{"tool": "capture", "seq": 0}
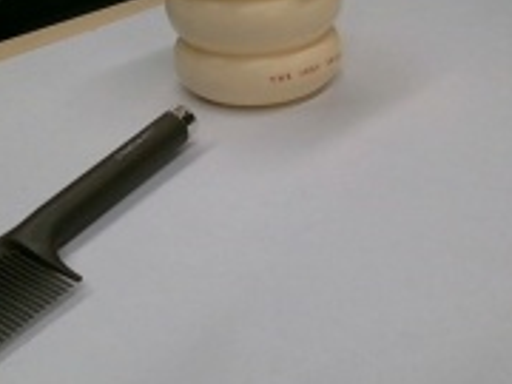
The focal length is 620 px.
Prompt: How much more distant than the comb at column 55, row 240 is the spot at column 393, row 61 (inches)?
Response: roughly 5.7 in

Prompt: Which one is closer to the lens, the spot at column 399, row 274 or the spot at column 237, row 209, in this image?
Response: the spot at column 399, row 274

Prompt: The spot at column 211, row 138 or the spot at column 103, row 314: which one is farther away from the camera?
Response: the spot at column 211, row 138

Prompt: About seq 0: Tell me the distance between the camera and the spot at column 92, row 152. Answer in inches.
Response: roughly 13.0 in

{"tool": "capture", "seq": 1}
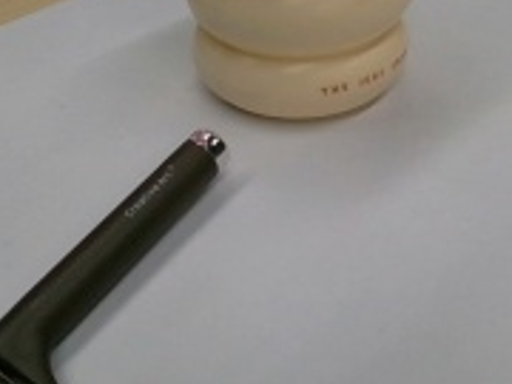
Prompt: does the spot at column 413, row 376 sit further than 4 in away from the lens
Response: yes

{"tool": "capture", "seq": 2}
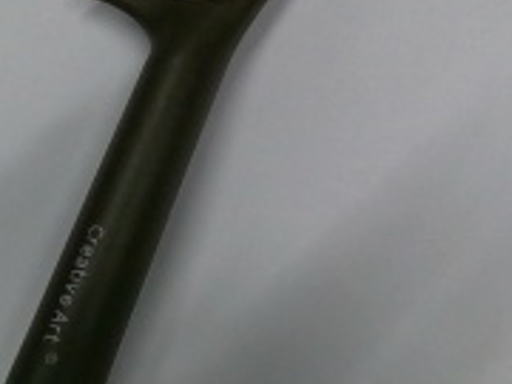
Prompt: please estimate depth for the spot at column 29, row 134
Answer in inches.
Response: roughly 6.0 in

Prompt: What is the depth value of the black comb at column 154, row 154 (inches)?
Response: roughly 5.4 in

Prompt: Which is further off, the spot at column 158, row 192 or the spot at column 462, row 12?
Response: the spot at column 462, row 12

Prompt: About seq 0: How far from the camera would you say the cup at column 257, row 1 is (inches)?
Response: roughly 12.5 in

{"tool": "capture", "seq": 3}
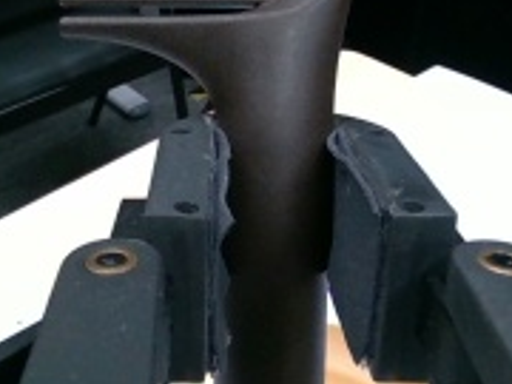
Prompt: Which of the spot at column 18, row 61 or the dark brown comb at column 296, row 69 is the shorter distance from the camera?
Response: the dark brown comb at column 296, row 69

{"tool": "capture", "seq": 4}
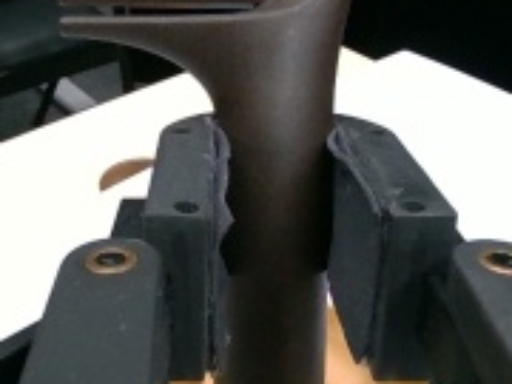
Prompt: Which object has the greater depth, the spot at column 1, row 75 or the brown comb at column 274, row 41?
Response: the spot at column 1, row 75

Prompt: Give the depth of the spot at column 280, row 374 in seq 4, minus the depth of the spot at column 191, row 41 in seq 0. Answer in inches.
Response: -9.3 in

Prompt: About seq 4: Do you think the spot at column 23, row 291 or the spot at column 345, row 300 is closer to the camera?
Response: the spot at column 345, row 300

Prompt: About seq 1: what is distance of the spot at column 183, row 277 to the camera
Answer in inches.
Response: roughly 8.7 in

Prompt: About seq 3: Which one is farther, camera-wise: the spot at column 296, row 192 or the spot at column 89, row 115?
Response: the spot at column 89, row 115

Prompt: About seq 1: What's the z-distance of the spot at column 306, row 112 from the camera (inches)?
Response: roughly 10.8 in

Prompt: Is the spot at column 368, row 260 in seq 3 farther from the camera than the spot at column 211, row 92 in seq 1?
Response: no

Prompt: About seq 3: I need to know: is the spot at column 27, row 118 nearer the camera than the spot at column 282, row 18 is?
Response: no

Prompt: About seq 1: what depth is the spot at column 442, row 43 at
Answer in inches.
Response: roughly 13.0 in

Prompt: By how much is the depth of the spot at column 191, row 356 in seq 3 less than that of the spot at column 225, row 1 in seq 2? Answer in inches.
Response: 2.6 in

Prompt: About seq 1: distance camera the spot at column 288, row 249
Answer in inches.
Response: roughly 9.0 in

